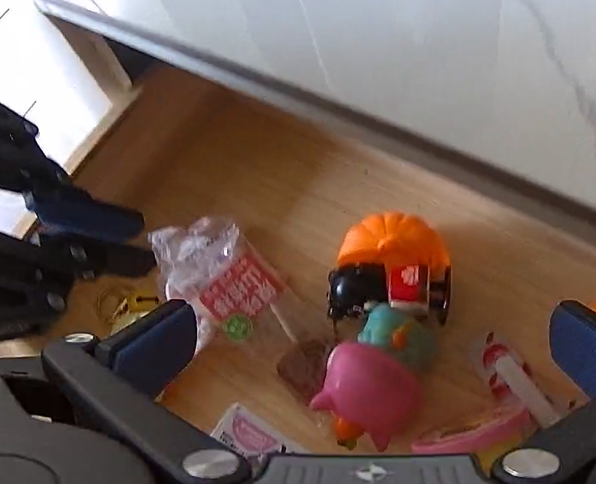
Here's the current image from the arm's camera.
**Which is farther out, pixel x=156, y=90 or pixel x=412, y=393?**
Looks like pixel x=156, y=90.

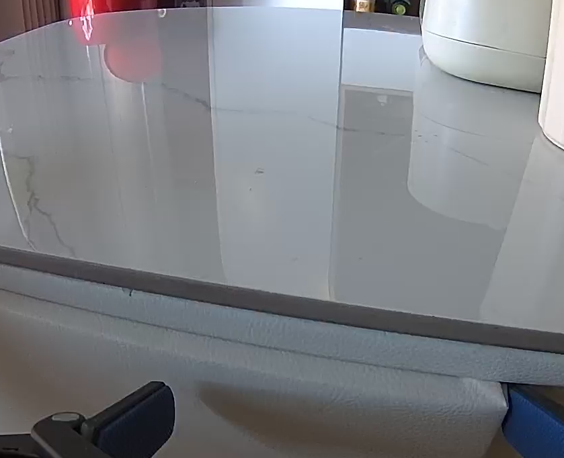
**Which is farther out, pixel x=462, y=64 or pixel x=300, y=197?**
Looks like pixel x=462, y=64.

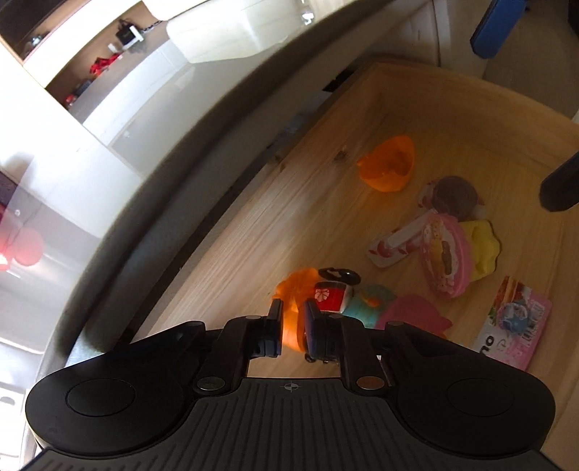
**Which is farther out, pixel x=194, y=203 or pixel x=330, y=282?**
Looks like pixel x=330, y=282.

